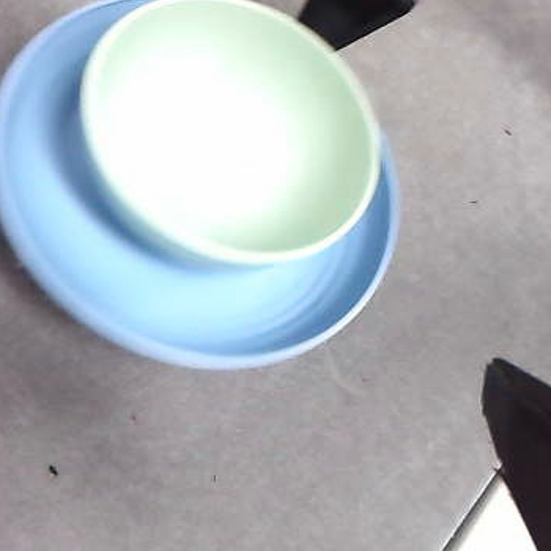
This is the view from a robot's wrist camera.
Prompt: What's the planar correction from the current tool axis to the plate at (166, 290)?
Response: Left by 2.7 cm, down by 8.0 cm

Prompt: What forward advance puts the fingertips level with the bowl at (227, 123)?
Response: About 26.3 cm

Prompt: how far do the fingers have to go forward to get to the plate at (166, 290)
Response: About 19.4 cm

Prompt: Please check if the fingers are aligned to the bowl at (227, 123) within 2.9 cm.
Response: Yes

